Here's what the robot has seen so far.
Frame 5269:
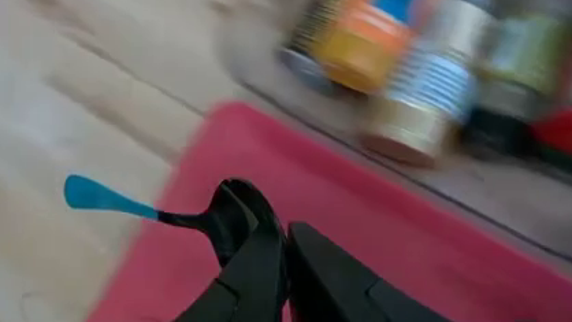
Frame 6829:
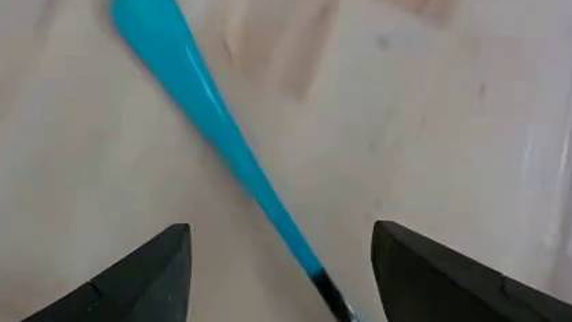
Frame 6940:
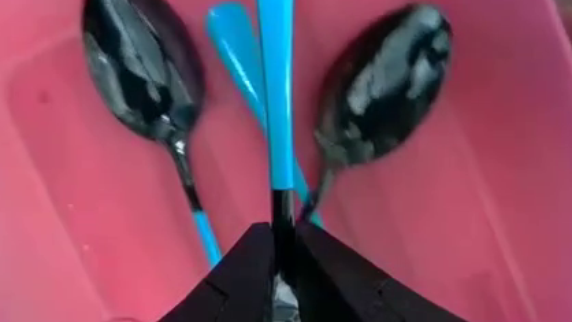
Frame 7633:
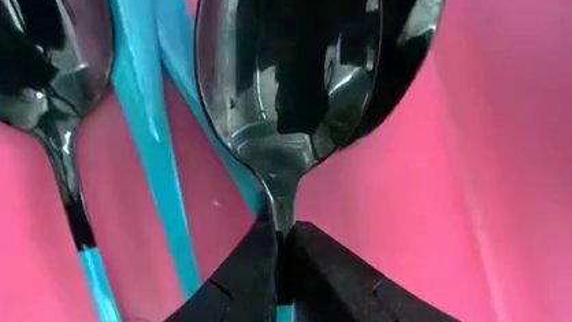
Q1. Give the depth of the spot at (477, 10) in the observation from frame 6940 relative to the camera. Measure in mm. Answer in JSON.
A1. {"answer_mm": 176}

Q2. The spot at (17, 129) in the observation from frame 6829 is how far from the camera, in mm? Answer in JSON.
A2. {"answer_mm": 132}

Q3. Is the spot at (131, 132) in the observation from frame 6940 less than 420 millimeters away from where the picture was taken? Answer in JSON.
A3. {"answer": true}

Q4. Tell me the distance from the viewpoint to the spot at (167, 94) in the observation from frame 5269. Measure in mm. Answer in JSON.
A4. {"answer_mm": 355}

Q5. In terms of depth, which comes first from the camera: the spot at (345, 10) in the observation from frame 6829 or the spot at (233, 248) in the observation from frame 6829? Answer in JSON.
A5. {"answer": "spot at (233, 248) in the observation from frame 6829"}

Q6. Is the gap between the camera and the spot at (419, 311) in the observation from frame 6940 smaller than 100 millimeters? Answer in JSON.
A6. {"answer": true}

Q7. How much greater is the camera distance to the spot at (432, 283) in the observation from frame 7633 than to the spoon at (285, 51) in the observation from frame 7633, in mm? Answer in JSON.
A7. {"answer_mm": 47}

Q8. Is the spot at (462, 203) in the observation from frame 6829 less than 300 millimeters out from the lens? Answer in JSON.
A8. {"answer": true}

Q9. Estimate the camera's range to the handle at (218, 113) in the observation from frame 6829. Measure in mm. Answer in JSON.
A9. {"answer_mm": 144}

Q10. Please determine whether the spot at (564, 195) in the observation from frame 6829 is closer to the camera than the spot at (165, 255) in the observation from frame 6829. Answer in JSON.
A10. {"answer": false}

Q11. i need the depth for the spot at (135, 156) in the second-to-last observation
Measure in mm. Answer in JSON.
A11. {"answer_mm": 186}

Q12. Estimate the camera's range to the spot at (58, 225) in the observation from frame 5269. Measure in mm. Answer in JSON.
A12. {"answer_mm": 346}

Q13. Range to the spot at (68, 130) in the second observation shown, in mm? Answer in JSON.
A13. {"answer_mm": 135}

